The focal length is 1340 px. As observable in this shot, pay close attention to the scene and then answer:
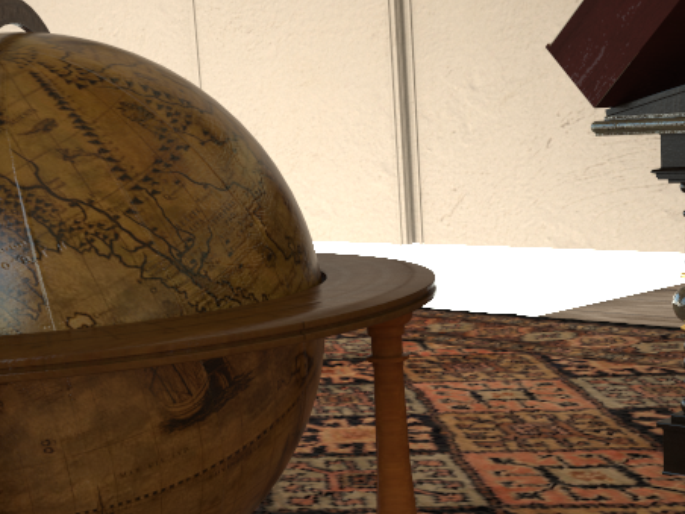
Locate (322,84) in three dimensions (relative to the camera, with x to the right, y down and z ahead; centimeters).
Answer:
(-20, -175, 1410)

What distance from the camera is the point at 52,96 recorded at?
191 centimetres

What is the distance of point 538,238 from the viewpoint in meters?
12.3

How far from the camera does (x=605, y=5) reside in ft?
13.6

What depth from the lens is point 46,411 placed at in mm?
1781

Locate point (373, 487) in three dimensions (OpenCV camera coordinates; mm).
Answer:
(102, 768, 4441)

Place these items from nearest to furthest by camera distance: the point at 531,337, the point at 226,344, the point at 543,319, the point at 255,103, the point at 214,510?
the point at 226,344
the point at 214,510
the point at 531,337
the point at 543,319
the point at 255,103

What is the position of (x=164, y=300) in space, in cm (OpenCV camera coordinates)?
(-24, 6, 184)

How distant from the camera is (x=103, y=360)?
1.62 m

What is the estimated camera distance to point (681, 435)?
4.32 m

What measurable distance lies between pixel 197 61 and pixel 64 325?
1398cm

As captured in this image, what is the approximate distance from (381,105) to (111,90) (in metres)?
11.6

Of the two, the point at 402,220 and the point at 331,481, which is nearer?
the point at 331,481

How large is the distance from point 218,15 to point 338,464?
36.1ft

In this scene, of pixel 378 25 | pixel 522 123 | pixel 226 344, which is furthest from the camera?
pixel 378 25

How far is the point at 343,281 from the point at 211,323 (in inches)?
16.5

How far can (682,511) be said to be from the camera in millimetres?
3950

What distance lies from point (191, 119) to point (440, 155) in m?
11.2

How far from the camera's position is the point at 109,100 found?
194 centimetres

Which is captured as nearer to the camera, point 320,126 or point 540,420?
point 540,420

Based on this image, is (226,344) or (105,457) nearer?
(226,344)

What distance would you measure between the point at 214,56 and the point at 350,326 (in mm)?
13765

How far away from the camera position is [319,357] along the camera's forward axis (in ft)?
7.02
